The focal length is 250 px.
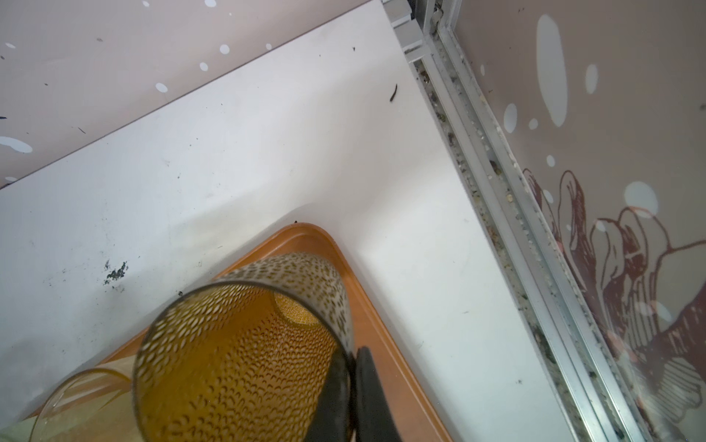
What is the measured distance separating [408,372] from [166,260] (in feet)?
0.779

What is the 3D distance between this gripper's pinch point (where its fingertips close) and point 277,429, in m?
0.050

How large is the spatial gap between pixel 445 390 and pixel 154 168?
32.7cm

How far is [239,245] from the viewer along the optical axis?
228 millimetres

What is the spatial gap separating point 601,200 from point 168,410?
25.4 cm

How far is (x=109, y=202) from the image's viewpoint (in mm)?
256

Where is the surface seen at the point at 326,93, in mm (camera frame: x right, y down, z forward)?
(-24, -109, 233)

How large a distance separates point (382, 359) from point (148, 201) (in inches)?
10.38

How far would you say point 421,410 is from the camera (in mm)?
184

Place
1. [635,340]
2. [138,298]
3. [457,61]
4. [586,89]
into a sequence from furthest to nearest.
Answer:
[457,61]
[138,298]
[635,340]
[586,89]

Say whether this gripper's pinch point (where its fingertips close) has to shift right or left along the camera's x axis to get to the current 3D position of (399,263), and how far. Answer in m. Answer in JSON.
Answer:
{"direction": "right", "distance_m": 0.040}

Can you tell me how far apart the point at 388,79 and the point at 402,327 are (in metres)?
0.201

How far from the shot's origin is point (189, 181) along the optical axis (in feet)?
0.802

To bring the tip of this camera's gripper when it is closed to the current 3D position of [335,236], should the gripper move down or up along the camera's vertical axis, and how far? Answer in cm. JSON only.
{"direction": "up", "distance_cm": 3.5}

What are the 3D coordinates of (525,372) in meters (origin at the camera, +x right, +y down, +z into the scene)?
(0.126, 0.106, 0.180)

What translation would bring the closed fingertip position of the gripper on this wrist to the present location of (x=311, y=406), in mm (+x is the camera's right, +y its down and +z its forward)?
(-18, 34, 23)

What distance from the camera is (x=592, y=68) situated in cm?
13.8

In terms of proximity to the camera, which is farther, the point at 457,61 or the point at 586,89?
the point at 457,61

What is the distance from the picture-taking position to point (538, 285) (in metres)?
0.219

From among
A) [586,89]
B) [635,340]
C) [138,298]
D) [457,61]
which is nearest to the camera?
[586,89]

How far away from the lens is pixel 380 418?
0.062 meters

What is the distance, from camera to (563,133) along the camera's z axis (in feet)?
0.573

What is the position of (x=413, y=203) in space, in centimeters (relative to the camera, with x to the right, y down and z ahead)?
(5.1, -1.1, 20.8)

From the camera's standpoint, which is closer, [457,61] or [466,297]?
[466,297]

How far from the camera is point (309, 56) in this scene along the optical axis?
0.241m

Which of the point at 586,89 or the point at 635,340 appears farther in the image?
the point at 635,340

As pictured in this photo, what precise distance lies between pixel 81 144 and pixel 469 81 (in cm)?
44.2
